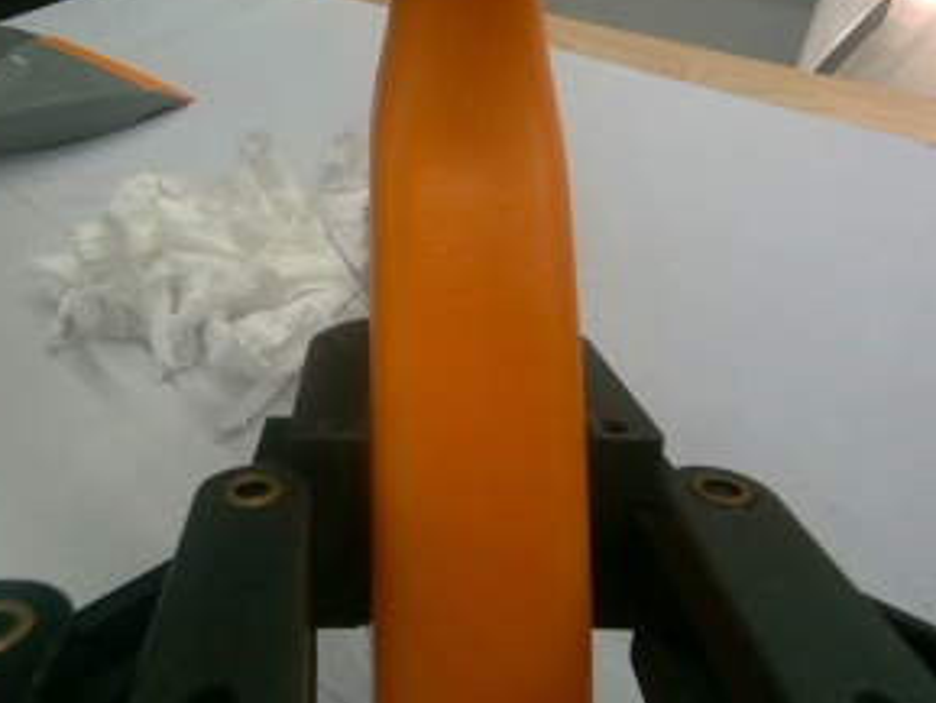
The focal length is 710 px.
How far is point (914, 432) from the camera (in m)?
0.215
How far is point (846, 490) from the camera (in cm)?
20.2
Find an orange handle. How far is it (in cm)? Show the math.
Pixel: (480, 461)
Endpoints: (373, 341), (577, 338)
Span in the image = sqrt((577 - 373)**2 + (341 - 338)**2) = 204 px
True span ~ 2.1 cm
Depth = focal length * true span / span in the image = 710 * 2.1 / 204 = 7.3 cm
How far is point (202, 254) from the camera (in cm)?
25.6
